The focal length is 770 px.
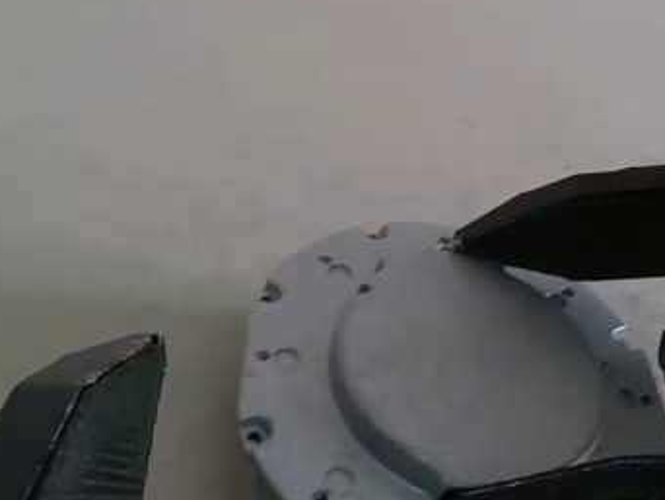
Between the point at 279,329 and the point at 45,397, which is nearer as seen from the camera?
the point at 45,397

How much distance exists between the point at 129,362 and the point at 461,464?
76 mm

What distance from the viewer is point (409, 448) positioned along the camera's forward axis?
143mm

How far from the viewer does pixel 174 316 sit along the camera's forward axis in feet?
0.649

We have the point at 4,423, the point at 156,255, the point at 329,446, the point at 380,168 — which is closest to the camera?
the point at 4,423

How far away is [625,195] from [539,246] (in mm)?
22

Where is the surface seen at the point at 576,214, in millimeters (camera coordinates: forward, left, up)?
(170, -54, 8)

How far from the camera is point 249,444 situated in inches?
5.80

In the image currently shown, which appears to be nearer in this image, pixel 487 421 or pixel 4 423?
pixel 4 423

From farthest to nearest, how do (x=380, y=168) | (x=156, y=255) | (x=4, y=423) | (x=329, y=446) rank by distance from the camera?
(x=380, y=168) > (x=156, y=255) > (x=329, y=446) > (x=4, y=423)

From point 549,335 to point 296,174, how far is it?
114 mm

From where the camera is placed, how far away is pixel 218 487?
162 millimetres

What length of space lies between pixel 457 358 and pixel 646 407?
0.134 ft

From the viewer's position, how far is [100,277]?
0.669 ft

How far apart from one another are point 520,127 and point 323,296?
0.166 meters

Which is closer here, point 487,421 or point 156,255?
point 487,421

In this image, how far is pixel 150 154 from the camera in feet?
0.816

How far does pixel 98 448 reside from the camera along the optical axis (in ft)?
0.255

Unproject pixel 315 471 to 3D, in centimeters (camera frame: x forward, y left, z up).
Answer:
(14.4, 0.3, -4.2)

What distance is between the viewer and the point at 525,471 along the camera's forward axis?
0.143 meters

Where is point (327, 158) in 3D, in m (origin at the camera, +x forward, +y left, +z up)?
(0.267, 0.002, 0.031)

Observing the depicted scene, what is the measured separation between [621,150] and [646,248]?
15.2 centimetres

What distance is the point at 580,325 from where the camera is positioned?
0.569 ft
